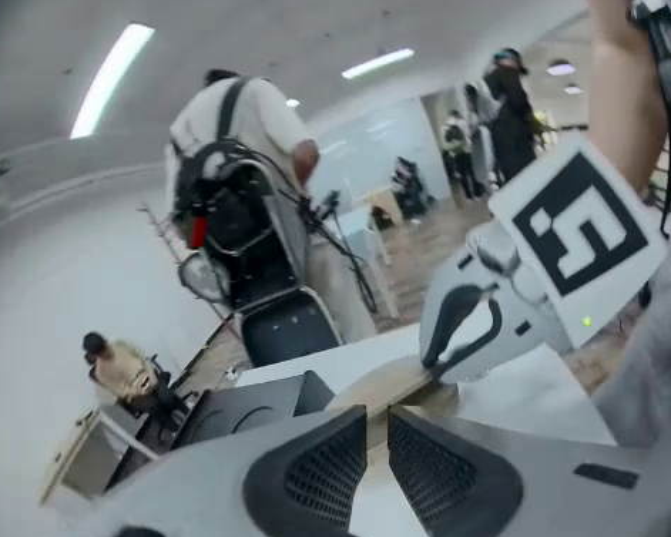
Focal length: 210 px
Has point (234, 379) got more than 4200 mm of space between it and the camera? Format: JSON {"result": false}
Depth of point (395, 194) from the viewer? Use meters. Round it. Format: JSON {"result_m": 3.90}
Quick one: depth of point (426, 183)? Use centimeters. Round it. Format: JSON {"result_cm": 408}
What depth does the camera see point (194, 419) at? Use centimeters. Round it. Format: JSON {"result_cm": 28}
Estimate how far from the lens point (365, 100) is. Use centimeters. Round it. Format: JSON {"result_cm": 383}
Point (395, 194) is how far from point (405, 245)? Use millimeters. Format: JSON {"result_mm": 1559}
